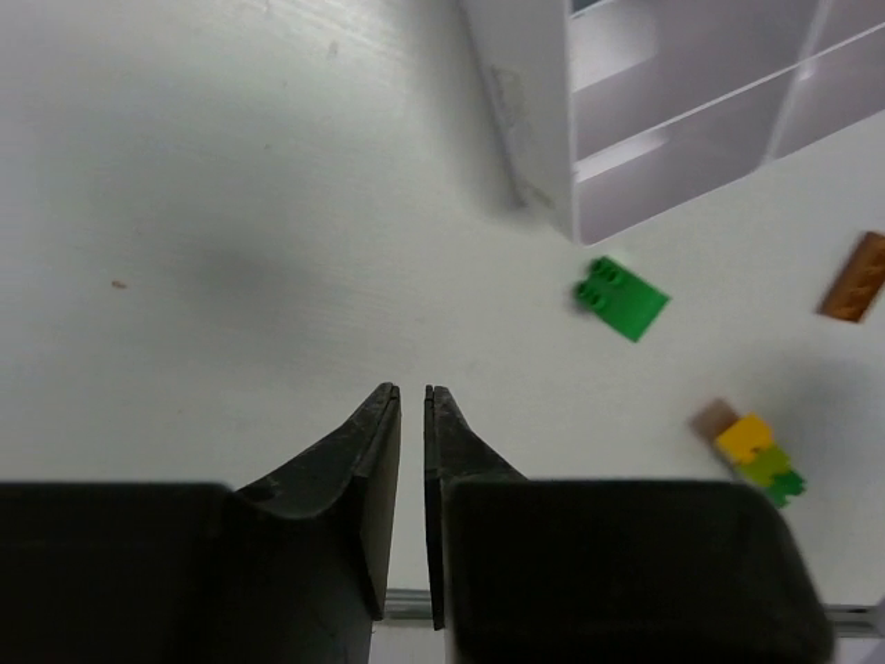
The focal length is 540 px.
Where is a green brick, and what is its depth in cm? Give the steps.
Pixel: (613, 291)
Edges: (604, 322), (634, 275)
Span in pixels = sqrt((634 - 604)**2 + (322 - 275)**2) = 56 px
Actual span ~ 3.1 cm
Depth = focal length * actual span / span in pixels = 540 * 3.1 / 56 = 29.9 cm
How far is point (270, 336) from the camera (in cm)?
30.2
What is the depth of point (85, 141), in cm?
23.8
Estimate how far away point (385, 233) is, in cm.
29.1
